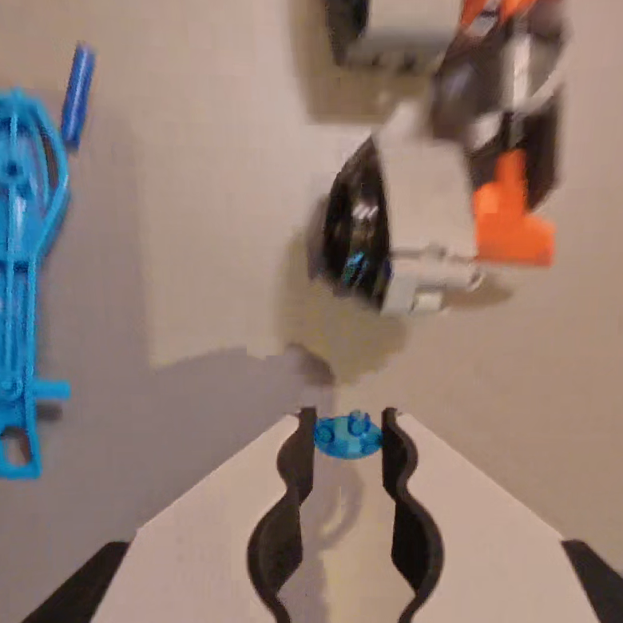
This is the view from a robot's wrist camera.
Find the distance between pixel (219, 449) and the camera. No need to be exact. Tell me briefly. 0.19 metres.
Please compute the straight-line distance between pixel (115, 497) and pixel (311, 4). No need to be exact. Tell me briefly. Approximately 0.15 metres.
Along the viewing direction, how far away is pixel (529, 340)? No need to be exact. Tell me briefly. 0.22 metres.
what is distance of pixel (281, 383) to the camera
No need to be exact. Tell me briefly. The camera is 0.20 metres from pixel (281, 383).
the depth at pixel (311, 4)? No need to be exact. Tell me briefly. Around 0.22 metres.
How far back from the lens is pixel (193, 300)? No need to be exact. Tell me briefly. It's about 0.20 metres away.
